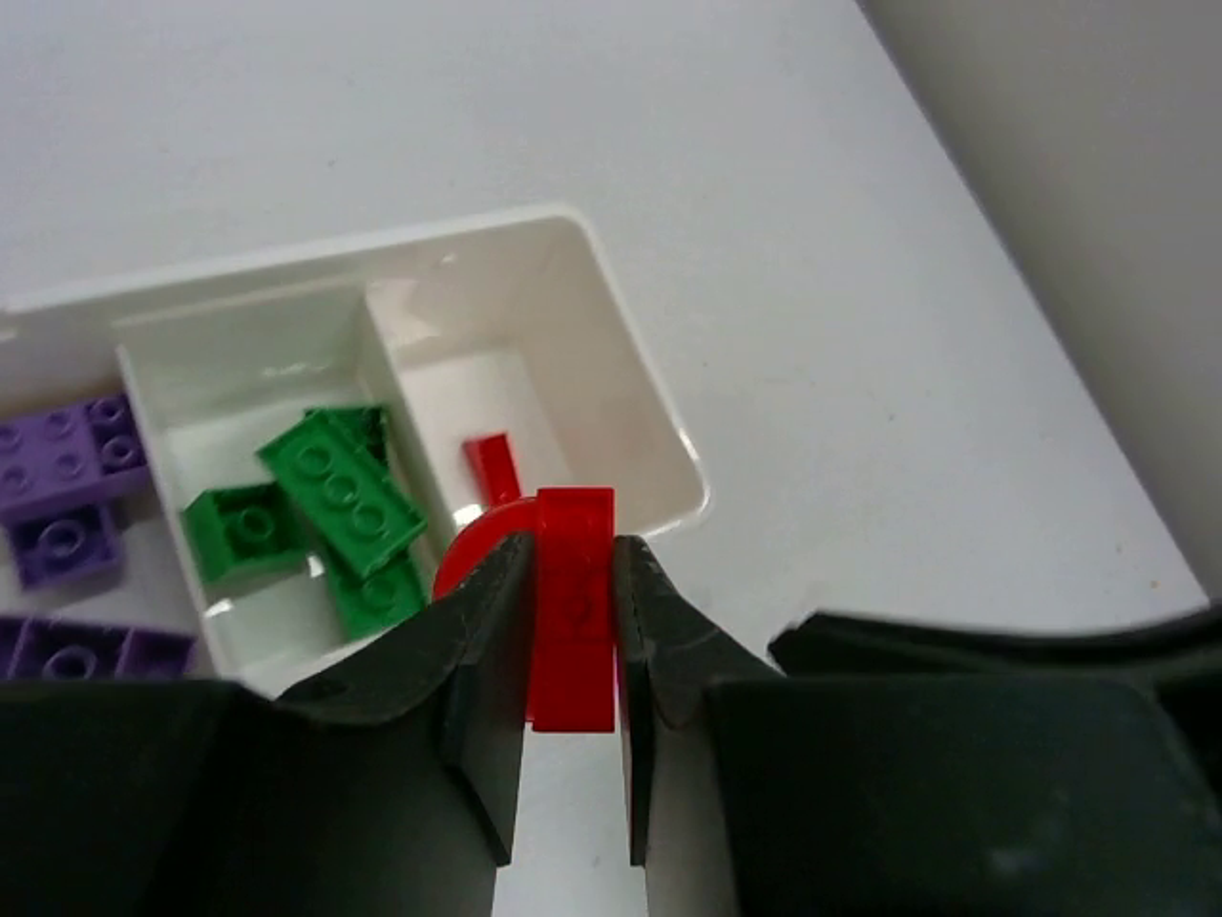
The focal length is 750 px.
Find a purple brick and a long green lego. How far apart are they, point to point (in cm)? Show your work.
Purple brick: pixel (62, 549), depth ≈ 26.8 cm
Long green lego: pixel (337, 486), depth ≈ 28.5 cm
Difference across the image ≈ 9.7 cm
Depth difference = 28.5 - 26.8 = 1.7 cm
Total distance = √(difference across the image² + depth difference²) = √(9.7² + 1.7²) = 9.8 cm
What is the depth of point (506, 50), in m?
0.44
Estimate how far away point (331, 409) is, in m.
0.29
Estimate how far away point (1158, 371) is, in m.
0.52
